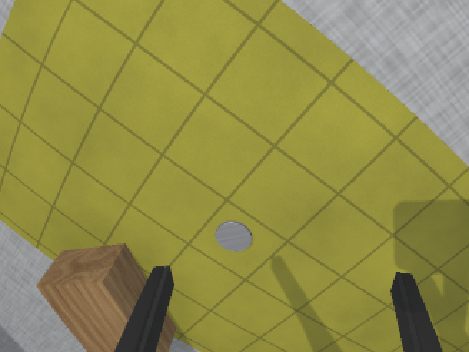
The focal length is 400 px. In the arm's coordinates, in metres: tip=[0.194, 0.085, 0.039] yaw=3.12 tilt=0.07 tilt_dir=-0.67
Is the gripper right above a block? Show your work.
Block: pixel (99, 298)
Going straight down, the gripper lands at: (295, 165)
Gap right in the picture ≈ -0.104 m
Gap up in the picture ≈ -0.072 m
Picture right, in the arm's axes = (cos(yaw), sin(yaw)) = (cos(3.12), sin(3.12)) = (-1.000, 0.022)
Picture up, in the arm's axes = (-sin(yaw), cos(yaw)) = (-0.022, -1.000)
Move = gap right × picture right + gap up × picture up = -0.104 × (-1.000, 0.022) + (-0.072) × (-0.022, -1.000) = (0.106, 0.070) m
New position = tip + move = (0.194, 0.085) + (0.106, 0.070) = (0.300, 0.155) m
Length of the move = √(0.106² + 0.070²) = 0.127 m
Lined up (within 0.02 m)? 0.127 ≥ 0.02, so no
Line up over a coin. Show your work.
Coin: pixel (233, 236)
Going straight down, the gripper lands at: (295, 165)
Gap right in the picture ≈ -0.031 m
Gap up in the picture ≈ -0.044 m
Picture right, in the arm's axes = (cos(yaw), sin(yaw)) = (cos(3.12), sin(3.12)) = (-1.000, 0.022)
Picture up, in the arm's axes = (-sin(yaw), cos(yaw)) = (-0.022, -1.000)
Move = gap right × picture right + gap up × picture up = -0.031 × (-1.000, 0.022) + (-0.044) × (-0.022, -1.000) = (0.032, 0.043) m
New position = tip + move = (0.194, 0.085) + (0.032, 0.043) = (0.226, 0.128) m
Length of the move = √(0.032² + 0.043²) = 0.054 m
Lined up already (within 0.02 m)? 0.054 ≥ 0.02, so no
